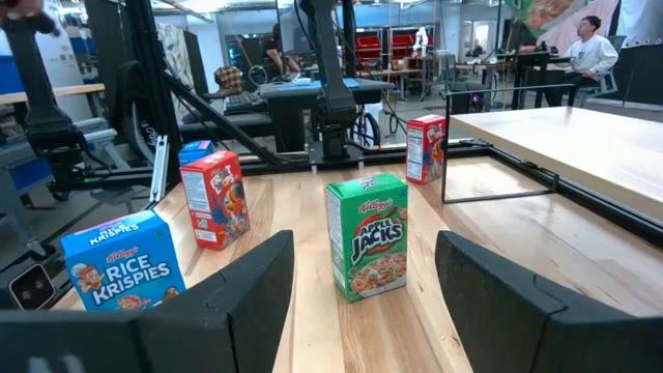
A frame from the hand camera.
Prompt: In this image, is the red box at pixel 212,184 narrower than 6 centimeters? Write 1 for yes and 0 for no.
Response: 0

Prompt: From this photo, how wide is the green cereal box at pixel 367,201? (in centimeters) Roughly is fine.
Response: approx. 8 centimeters

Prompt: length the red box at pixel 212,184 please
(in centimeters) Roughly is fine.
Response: approx. 13 centimeters

